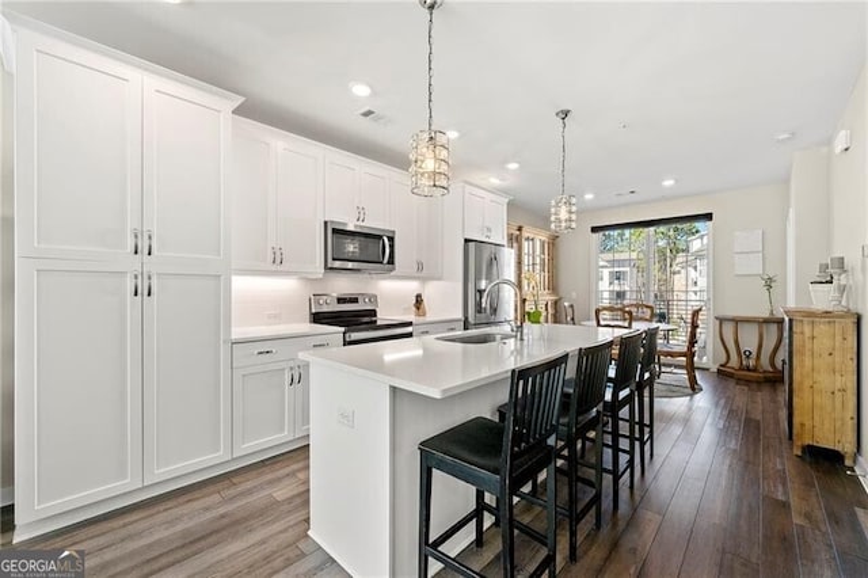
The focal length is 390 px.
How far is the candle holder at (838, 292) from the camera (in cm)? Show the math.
Endpoints: (840, 270), (838, 310)
Real size ~ 30.4 cm
Size in the image = sqrt((840 - 838)**2 + (310 - 270)**2) = 40 px
Distance from the camera = focal length * real size / size in the image = 390 * 30.4 / 40 = 296.4 cm
